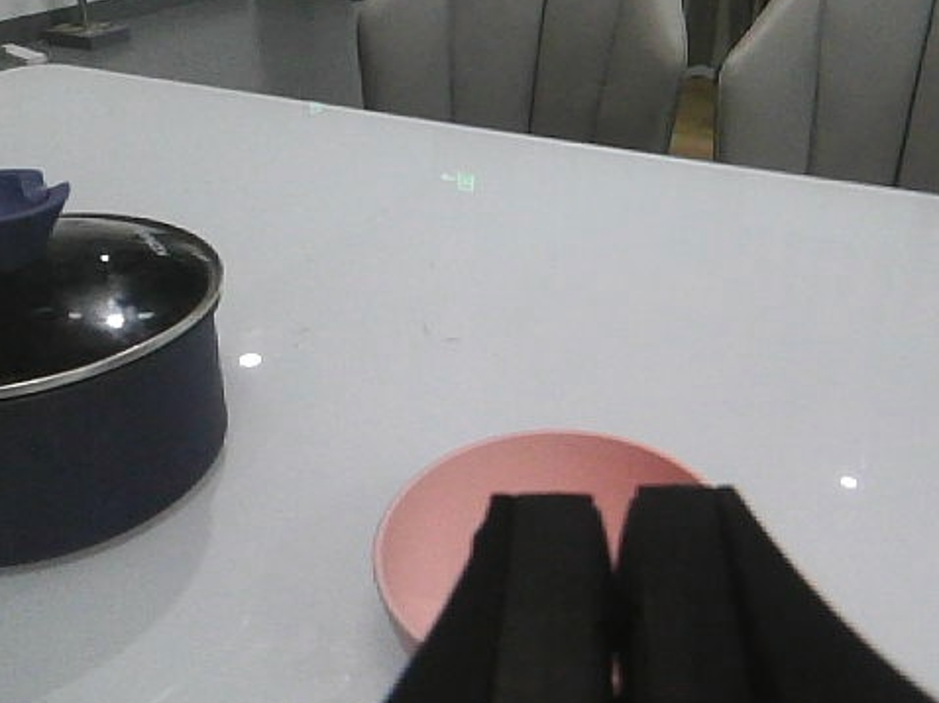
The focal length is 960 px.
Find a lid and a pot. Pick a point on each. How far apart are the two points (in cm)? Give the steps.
Lid: at (114, 287), depth ≈ 42.7 cm
Pot: at (97, 409), depth ≈ 39.0 cm
Offset across the image ≈ 5.1 cm
Depth offset = 42.7 − 39.0 = 3.7 cm
Straight-line distance = √(offset across the image² + depth offset²) = √(5.1² + 3.7²) = 6.3 cm
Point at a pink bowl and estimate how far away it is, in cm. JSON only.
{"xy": [433, 519], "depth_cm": 39.3}
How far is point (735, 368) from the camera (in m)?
0.586
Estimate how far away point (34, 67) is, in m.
1.109
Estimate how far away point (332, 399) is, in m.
0.536
